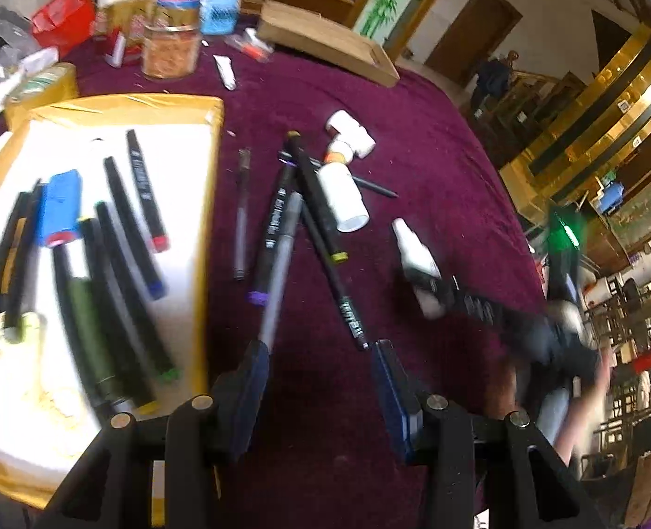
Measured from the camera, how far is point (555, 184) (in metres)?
1.534

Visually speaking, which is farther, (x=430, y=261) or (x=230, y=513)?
(x=430, y=261)

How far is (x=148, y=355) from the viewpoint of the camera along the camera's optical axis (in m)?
0.134

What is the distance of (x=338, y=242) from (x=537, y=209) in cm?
227.3

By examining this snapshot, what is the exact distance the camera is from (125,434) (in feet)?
0.182

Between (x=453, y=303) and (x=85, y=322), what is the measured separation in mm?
220

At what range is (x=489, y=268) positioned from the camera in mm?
338

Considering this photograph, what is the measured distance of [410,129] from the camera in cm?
44.2

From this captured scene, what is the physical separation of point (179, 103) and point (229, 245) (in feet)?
0.499

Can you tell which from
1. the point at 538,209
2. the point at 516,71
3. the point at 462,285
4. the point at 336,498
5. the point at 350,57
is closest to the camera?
the point at 336,498

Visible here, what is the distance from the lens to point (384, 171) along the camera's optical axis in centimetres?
34.1

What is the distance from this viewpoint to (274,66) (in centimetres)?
39.0

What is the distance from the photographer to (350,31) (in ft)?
1.781

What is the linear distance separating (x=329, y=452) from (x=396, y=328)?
0.384ft

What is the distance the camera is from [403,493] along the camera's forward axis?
164 mm

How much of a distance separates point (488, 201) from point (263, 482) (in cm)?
50.1

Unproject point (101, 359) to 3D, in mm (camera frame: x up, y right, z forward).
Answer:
(-50, -120, 113)

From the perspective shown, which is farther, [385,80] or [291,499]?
[385,80]

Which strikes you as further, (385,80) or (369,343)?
(385,80)

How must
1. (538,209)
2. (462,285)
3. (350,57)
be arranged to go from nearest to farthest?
(462,285)
(350,57)
(538,209)

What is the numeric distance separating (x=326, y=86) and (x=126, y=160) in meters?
0.342

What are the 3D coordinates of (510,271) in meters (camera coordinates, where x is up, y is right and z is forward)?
(-0.008, 0.273, 0.361)

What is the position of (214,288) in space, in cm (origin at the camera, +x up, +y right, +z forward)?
(-1.7, -7.8, 19.1)
